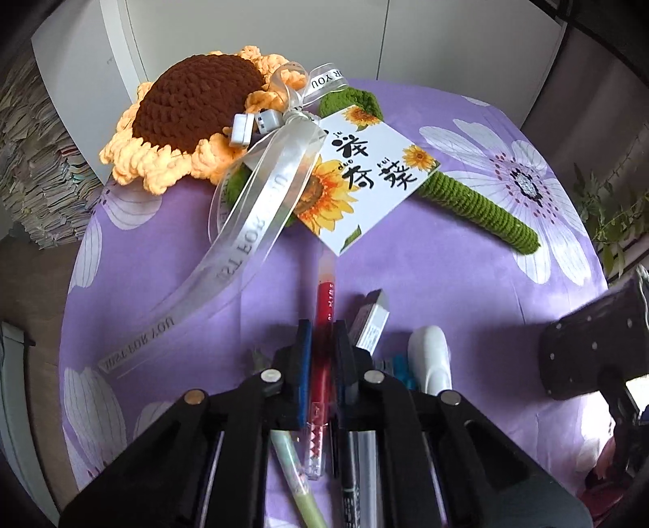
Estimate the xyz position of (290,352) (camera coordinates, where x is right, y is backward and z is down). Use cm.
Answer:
(-1.5, -9.7, 3.6)

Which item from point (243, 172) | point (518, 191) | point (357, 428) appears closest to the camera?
point (357, 428)

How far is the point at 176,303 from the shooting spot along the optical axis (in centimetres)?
13.6

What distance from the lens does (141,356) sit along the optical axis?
0.118 m

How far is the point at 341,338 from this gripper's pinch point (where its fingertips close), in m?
0.027

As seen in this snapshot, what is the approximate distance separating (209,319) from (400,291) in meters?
0.116

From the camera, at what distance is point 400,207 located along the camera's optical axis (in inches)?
6.90

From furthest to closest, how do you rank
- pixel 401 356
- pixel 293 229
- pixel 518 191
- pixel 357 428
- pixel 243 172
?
pixel 518 191
pixel 293 229
pixel 243 172
pixel 401 356
pixel 357 428

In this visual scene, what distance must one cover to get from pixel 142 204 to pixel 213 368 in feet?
0.520

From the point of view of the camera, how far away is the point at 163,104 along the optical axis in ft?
0.443

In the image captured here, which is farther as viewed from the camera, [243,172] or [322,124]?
[322,124]

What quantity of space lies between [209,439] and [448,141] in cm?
30.3

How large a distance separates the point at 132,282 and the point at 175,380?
0.263ft

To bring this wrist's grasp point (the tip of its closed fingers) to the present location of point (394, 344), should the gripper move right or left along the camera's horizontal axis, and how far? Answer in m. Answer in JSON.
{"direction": "right", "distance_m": 0.039}

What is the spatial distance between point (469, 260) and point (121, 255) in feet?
0.879

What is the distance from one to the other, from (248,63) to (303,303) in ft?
0.704

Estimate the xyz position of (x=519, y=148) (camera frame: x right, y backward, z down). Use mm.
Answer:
(271, -240, -163)

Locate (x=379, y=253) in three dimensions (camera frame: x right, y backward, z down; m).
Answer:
(0.035, -0.157, -0.008)

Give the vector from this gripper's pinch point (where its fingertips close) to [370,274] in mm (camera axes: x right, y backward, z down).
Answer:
(28, -20, -29)

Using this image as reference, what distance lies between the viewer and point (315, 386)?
0.361ft

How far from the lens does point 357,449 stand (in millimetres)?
99

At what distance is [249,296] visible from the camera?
0.141 m

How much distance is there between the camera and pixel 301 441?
10.5 centimetres

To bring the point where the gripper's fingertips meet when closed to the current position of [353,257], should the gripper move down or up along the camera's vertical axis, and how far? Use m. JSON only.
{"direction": "up", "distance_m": 0.040}

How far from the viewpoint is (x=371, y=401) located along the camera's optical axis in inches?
2.89

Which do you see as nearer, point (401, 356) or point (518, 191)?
point (401, 356)

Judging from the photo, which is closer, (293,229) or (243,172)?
(243,172)
